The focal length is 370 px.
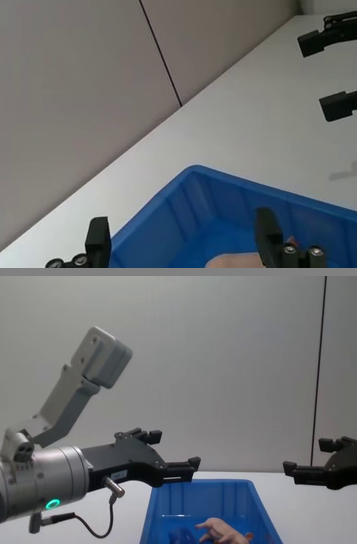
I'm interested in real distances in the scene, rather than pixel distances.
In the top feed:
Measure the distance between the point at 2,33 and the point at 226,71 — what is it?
435 millimetres

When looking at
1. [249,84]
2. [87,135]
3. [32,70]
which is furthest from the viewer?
[249,84]

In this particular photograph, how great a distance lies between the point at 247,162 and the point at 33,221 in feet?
1.034

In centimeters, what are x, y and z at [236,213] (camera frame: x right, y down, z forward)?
(5.6, 7.7, 36.9)

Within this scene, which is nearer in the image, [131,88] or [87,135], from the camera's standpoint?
[87,135]

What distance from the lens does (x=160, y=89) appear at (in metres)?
0.646

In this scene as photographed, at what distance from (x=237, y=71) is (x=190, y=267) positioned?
449 mm

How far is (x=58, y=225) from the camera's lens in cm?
49.9

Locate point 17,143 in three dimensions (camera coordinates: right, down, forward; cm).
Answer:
(-22.1, 1.3, 49.2)

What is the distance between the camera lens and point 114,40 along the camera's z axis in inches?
22.22

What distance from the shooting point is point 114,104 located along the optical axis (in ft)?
1.925

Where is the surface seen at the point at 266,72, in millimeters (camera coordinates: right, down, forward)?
(160, -114, 670)

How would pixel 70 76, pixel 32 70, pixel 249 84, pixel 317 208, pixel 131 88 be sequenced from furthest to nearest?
pixel 249 84 > pixel 131 88 > pixel 70 76 > pixel 32 70 > pixel 317 208

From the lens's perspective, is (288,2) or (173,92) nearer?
(173,92)

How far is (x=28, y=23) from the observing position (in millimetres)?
472

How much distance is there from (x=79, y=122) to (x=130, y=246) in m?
0.274

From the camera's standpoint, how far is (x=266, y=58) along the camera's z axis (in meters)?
0.720

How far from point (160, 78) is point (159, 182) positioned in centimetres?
21.5

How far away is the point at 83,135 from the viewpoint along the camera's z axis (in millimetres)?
557

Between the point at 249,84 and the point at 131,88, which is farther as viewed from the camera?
the point at 249,84

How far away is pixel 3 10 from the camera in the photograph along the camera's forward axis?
0.446 meters

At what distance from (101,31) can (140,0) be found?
0.298 feet

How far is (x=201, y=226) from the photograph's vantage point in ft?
1.302
